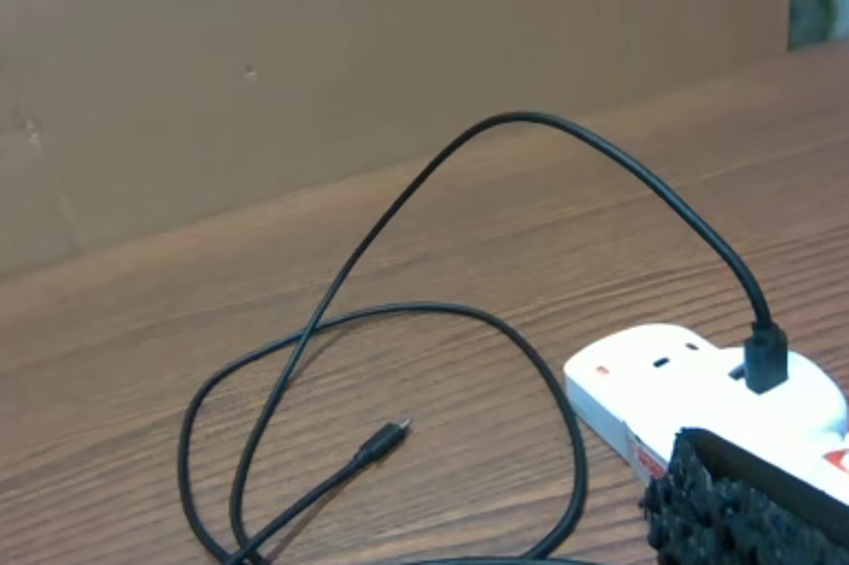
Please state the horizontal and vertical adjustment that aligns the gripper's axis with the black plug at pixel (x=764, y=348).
right by 0.160 m, down by 0.084 m
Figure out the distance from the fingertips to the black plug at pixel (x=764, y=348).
~0.229 m
